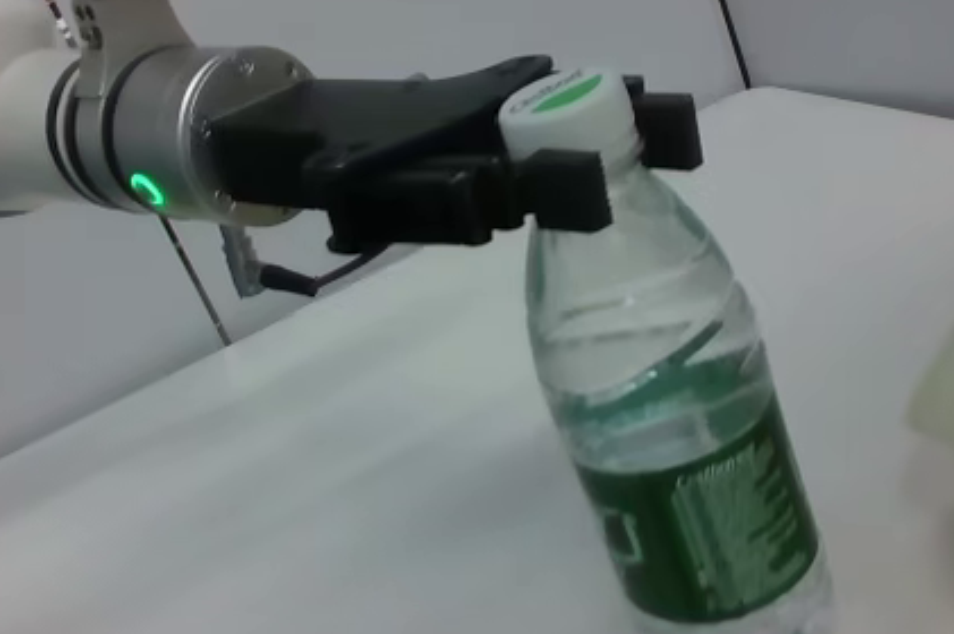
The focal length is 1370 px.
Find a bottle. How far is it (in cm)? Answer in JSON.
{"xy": [687, 453], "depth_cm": 36.4}
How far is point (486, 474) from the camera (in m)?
0.609
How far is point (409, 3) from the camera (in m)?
0.864
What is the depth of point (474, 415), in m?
0.665
